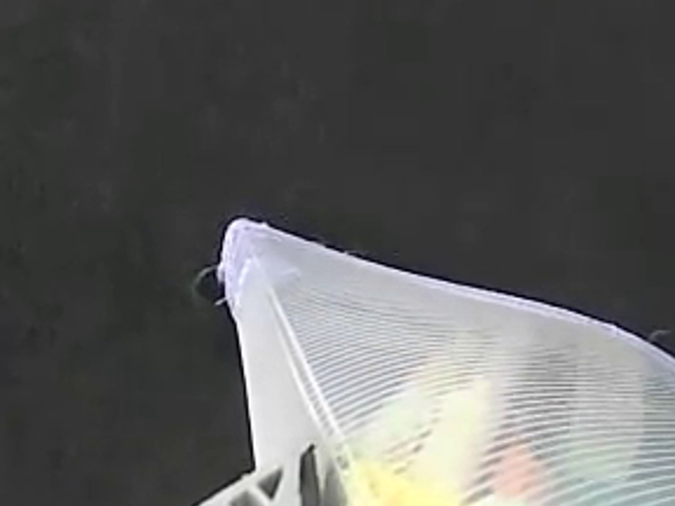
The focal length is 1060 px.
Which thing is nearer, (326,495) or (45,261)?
(326,495)

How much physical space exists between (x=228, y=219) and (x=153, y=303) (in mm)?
31

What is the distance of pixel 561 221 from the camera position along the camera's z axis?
31.0cm

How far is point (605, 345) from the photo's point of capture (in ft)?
0.95

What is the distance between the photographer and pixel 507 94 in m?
0.32

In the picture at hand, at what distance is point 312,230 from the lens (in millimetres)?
300

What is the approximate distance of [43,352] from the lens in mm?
282

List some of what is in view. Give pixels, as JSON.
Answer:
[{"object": "clear mesh pouch", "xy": [645, 469]}]

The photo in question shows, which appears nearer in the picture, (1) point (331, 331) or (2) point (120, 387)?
(1) point (331, 331)

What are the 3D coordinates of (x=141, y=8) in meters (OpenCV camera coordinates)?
(-0.055, -0.069, 0.314)

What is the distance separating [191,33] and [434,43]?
7.1 cm

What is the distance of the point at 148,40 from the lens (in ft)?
1.02

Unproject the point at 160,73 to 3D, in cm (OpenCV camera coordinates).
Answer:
(-4.9, -5.0, 30.8)

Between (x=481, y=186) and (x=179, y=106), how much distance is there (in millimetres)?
89

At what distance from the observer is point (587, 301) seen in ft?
1.00

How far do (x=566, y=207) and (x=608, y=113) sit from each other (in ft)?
0.11

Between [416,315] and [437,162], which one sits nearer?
[416,315]

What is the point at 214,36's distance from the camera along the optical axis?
314mm
